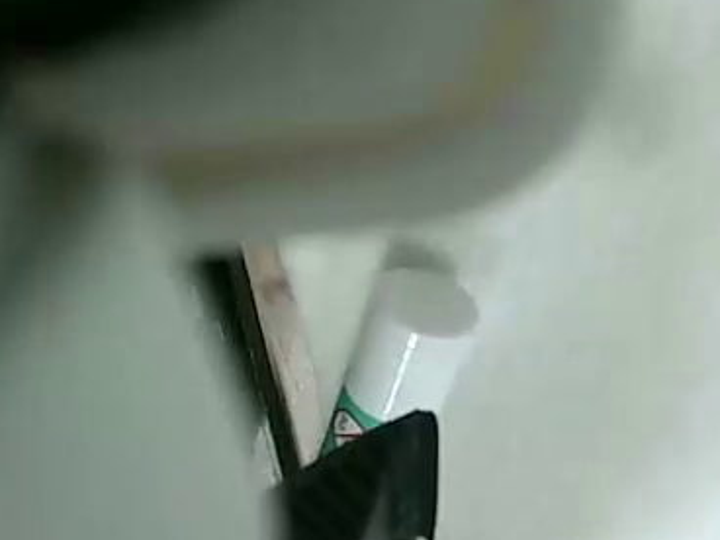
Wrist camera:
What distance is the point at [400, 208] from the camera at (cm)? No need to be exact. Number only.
14

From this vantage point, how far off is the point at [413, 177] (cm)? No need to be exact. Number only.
13

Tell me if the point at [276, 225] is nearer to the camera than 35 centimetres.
Yes

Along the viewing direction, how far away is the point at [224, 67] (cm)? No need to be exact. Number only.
12

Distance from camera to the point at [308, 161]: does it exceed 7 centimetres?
Yes

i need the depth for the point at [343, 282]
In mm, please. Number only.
158

